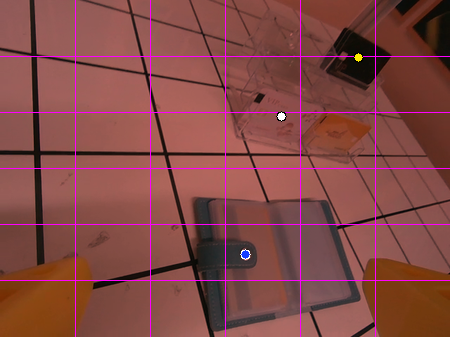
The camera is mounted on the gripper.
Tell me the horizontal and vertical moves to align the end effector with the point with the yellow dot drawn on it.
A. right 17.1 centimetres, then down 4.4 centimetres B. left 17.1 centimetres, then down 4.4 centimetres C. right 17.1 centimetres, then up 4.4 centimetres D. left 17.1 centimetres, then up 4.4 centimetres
C
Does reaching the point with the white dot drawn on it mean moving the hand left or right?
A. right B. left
A
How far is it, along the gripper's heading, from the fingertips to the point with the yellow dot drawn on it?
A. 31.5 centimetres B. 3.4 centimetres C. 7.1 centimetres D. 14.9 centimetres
A
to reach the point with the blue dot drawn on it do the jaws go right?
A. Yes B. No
A
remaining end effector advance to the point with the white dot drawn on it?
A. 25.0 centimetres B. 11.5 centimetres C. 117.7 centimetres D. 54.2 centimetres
A
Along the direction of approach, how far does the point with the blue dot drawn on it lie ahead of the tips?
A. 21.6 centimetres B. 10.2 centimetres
B
